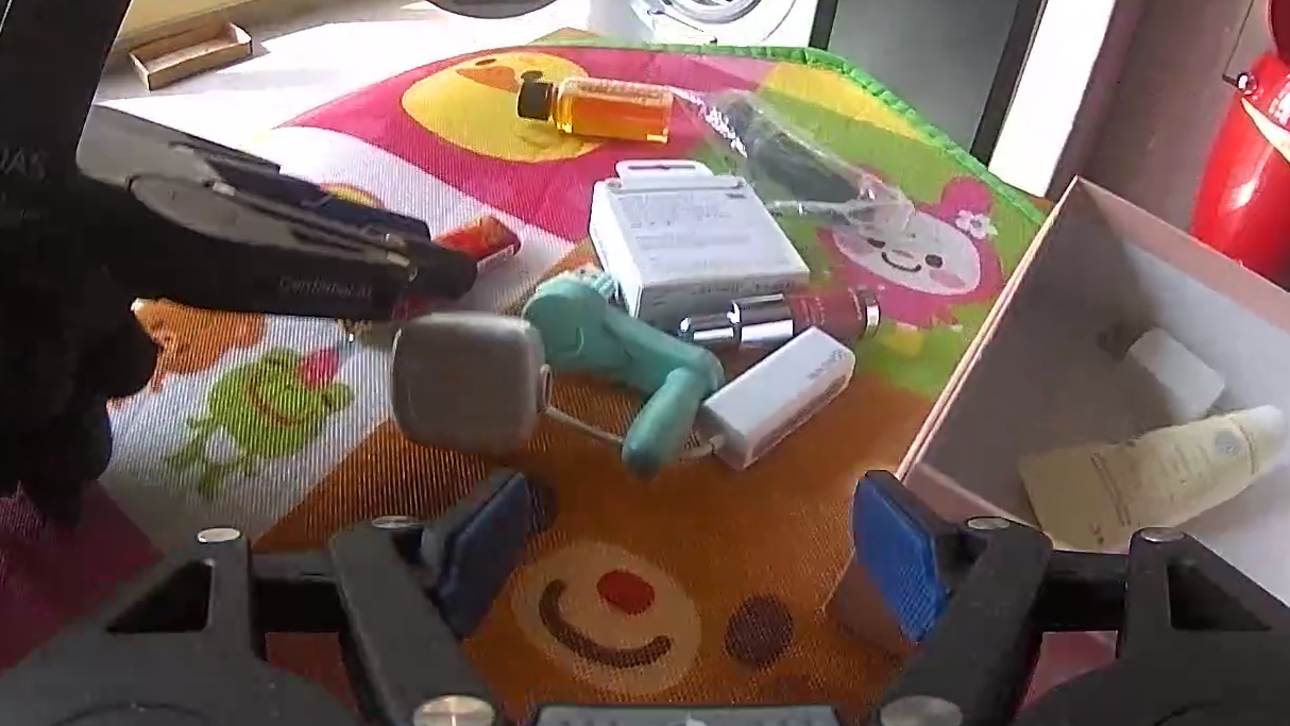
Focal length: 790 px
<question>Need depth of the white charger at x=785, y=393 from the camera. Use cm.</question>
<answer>The estimated depth of the white charger at x=785, y=393 from the camera is 25 cm.</answer>
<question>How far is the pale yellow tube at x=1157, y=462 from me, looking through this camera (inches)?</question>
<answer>The camera sees the pale yellow tube at x=1157, y=462 at a depth of 10 in.</answer>
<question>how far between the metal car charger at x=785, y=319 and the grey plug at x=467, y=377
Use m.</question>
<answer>Measured point to point, the metal car charger at x=785, y=319 and the grey plug at x=467, y=377 are 0.12 m apart.</answer>
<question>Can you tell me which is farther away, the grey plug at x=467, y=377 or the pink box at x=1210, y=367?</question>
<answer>Between the grey plug at x=467, y=377 and the pink box at x=1210, y=367, the one lying at greater depth is the pink box.</answer>
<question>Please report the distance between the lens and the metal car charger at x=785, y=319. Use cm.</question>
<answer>The metal car charger at x=785, y=319 has a depth from the camera of 28 cm.</answer>
